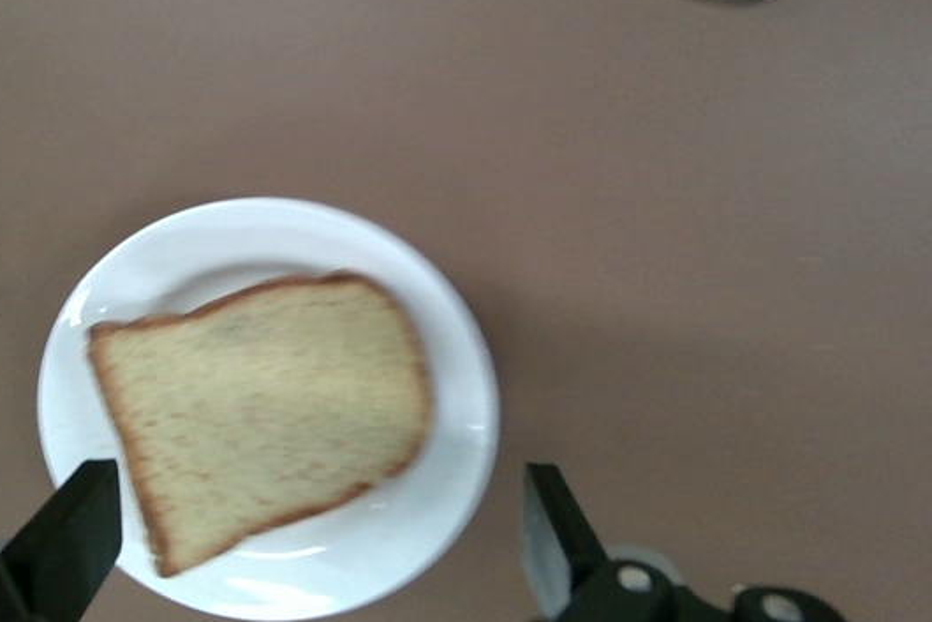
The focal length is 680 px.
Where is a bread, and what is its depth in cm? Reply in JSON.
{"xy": [259, 406], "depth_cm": 31.2}
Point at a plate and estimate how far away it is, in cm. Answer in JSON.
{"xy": [326, 564], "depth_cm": 36.3}
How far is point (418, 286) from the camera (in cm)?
32.7
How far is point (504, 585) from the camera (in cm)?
39.0
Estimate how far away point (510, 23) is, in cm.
33.4
